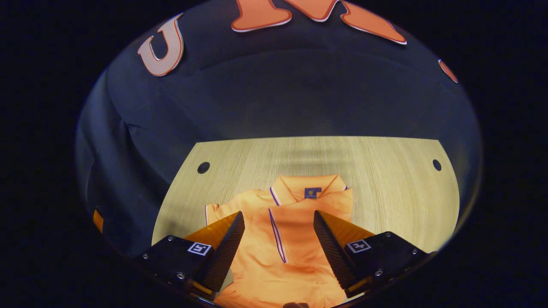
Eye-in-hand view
- range to the point at x=369, y=203: 0.252 m.
- farther item, the point at x=346, y=227 vs the point at x=310, y=56: The point at x=310, y=56.
- distance between the point at x=286, y=122 and the point at x=369, y=203: 0.341 m.
- which nearer the point at x=353, y=172 or the point at x=286, y=122: The point at x=353, y=172.
